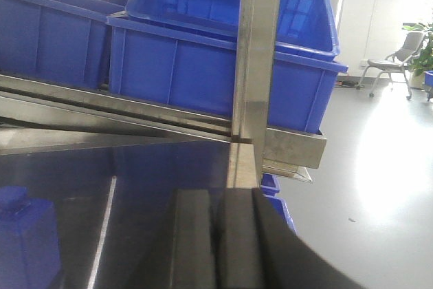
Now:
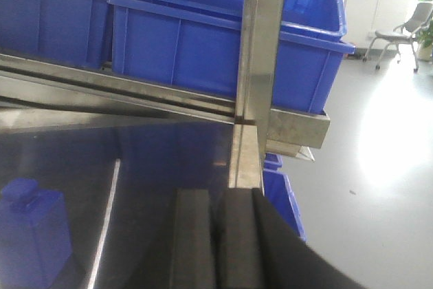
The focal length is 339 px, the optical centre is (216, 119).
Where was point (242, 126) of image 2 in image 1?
[238, 144]
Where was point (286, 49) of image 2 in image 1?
[281, 69]
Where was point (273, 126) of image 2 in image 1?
[269, 146]
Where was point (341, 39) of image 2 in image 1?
[335, 59]
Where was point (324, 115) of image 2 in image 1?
[321, 134]
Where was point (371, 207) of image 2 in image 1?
[371, 234]
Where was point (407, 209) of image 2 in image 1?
[407, 236]
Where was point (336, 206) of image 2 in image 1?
[335, 233]
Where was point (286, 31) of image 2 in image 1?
[280, 51]
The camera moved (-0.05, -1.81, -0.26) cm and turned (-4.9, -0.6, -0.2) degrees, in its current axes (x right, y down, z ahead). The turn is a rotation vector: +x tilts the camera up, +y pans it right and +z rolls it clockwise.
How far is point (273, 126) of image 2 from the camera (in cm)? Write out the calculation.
In image 1: (269, 146)
Lens distortion: small
Corrected for the turn = (269, 146) rotated by (4.9, 0.6, 0.2) degrees = (272, 117)
Shift in y = 117 - 126 = -9 px, too small to triangulate
Estimated depth ≈ 65.5 cm
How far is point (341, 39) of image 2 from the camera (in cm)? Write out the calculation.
In image 1: (335, 59)
Lens distortion: small
Corrected for the turn = (335, 59) rotated by (4.9, 0.6, 0.2) degrees = (342, 29)
Shift in y = 29 - 39 = -10 px
Pixels from centre = 29 - 119 = -90 px
Depth = (focal length · move down - pixels from centre · move ahead) / shift = (339 · (-1.81) - (-90) · (-0.26)) / (-10) = (-613.59 - 23.4) / (-10) = -636.99 / (-10) = 63.7 cm
